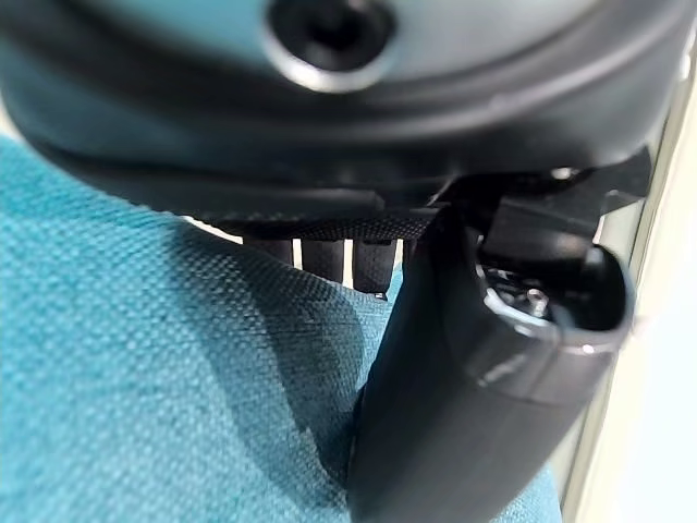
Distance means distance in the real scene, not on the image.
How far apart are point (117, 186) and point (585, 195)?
83 mm

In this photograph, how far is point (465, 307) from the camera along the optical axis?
57 millimetres

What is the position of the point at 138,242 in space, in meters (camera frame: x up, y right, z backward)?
(0.006, -0.044, -0.064)

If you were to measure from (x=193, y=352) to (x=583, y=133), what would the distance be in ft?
0.250

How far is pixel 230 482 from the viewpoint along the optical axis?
6.2cm

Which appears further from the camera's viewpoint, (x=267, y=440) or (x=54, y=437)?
(x=267, y=440)

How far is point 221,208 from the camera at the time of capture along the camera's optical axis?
0.062 meters

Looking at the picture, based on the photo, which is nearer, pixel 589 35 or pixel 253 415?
pixel 589 35

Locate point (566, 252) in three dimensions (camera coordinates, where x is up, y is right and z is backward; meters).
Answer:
(0.004, 0.038, -0.062)

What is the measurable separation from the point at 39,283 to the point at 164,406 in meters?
0.028

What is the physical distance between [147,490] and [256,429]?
20 mm

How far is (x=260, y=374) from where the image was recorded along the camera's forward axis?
0.234 feet

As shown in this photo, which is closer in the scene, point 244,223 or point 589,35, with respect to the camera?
point 589,35

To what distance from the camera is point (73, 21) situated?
0.039m

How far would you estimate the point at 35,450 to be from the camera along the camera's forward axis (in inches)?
1.73

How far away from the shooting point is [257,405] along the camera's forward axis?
0.069 metres

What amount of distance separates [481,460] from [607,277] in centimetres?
4.2

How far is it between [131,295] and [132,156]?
0.024 m

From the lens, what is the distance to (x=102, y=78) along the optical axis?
0.142 feet

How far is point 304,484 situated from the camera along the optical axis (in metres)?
0.074

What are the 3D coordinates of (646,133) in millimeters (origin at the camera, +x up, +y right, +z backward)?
(23, 46, -53)
